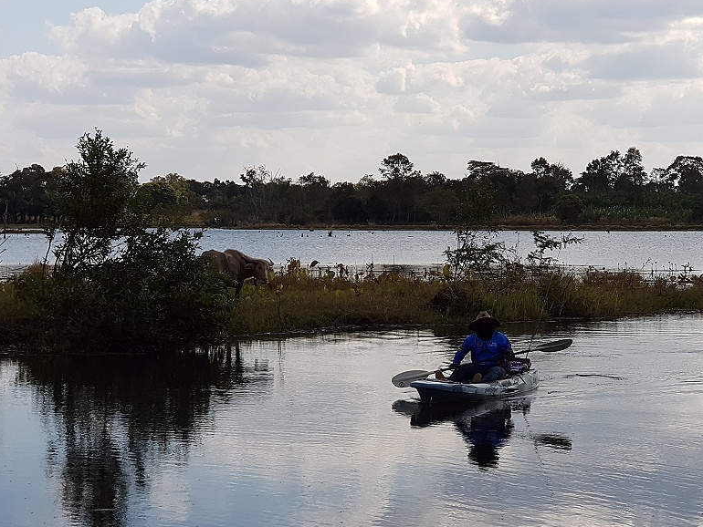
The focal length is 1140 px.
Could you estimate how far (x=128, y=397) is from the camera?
16373 mm

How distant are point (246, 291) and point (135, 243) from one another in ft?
22.6

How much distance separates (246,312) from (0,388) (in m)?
8.48

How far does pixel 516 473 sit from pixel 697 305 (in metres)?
21.5

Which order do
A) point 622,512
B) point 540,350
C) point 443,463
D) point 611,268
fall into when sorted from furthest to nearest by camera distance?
1. point 611,268
2. point 540,350
3. point 443,463
4. point 622,512

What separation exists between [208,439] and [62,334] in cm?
812

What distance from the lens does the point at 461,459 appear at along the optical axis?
12.5 meters

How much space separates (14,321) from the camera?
2211 centimetres

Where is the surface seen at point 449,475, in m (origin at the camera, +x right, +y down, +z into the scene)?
(1.01, 2.19, 11.65)

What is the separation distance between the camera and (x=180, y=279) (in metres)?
21.6

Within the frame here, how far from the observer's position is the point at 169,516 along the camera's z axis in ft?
32.9

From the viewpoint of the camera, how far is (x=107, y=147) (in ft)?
70.8

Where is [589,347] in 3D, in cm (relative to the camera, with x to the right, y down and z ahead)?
(479, 170, 2276)

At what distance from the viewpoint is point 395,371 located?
19.2m

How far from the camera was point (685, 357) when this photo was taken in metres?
21.0

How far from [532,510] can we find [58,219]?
1369 centimetres

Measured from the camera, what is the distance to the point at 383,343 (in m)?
23.4

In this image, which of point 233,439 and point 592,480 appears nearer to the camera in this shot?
point 592,480

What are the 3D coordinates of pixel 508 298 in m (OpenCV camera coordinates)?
(3.92, 0.88, 28.24)

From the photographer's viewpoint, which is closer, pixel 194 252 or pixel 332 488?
pixel 332 488

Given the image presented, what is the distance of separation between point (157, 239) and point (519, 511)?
42.6 ft

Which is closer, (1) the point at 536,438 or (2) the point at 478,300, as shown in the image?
(1) the point at 536,438

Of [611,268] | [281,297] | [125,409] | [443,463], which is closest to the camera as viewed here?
[443,463]
